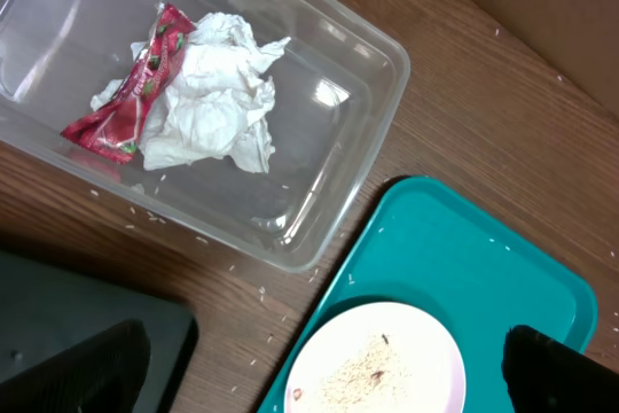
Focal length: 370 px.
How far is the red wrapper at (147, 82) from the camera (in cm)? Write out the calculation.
Physical size ≈ 12.9 cm
Endpoints: (91, 151), (194, 26)
Size in pixels = √((194 − 91)² + (151 − 26)²) = 162 px
Depth = focal length × physical size / size in pixels = 370 × 12.9 / 162 = 29.5 cm
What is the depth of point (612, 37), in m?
0.35
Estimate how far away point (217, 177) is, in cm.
34.2
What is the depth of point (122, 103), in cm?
28.0
